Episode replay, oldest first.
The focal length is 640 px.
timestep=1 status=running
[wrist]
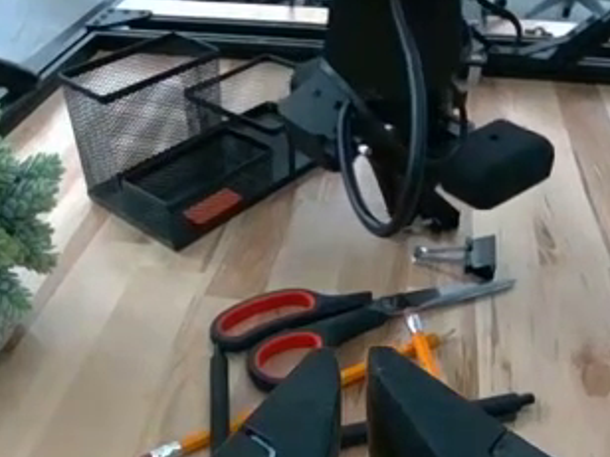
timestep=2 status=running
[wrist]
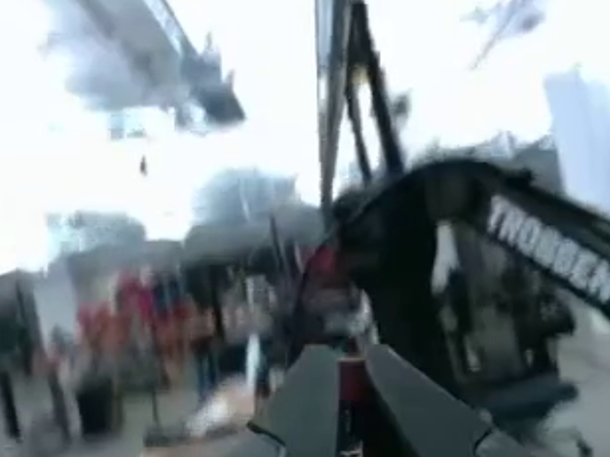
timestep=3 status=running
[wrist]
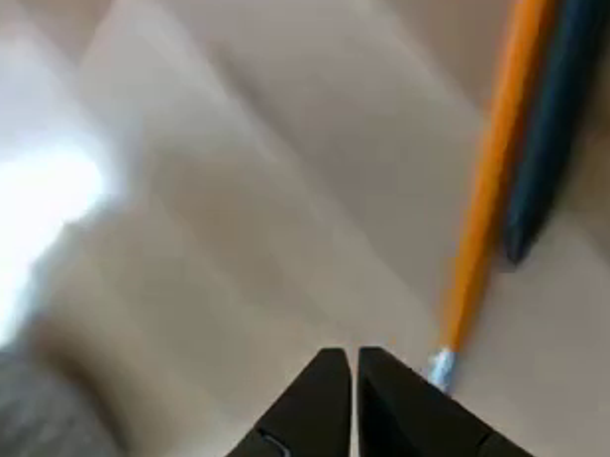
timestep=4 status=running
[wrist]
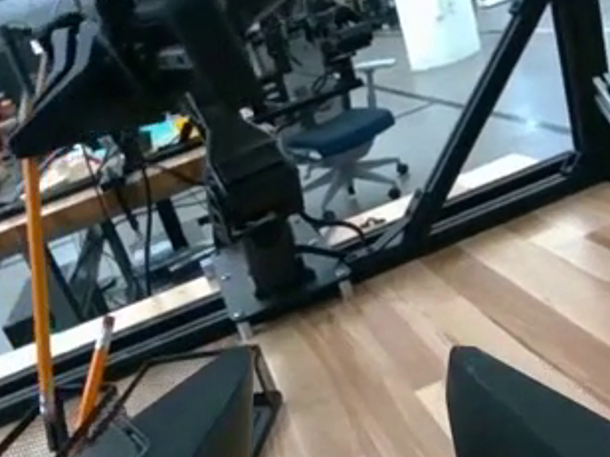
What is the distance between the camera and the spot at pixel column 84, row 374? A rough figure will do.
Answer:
Approximately 62 cm.
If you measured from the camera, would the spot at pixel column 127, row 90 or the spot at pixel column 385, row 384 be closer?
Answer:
That's the spot at pixel column 127, row 90.
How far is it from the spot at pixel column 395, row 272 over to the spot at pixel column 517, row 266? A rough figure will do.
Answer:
About 12 cm.
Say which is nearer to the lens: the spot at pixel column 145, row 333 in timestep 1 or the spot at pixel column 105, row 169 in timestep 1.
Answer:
The spot at pixel column 145, row 333 in timestep 1 is in front.
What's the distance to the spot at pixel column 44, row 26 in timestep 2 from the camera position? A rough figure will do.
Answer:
The camera is 387 cm from the spot at pixel column 44, row 26 in timestep 2.
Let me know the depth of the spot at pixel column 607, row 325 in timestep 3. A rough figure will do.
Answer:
Approximately 14 cm.
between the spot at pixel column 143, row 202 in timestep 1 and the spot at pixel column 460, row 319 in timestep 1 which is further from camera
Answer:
The spot at pixel column 143, row 202 in timestep 1.
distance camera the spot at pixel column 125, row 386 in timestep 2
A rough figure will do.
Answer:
Roughly 469 cm.
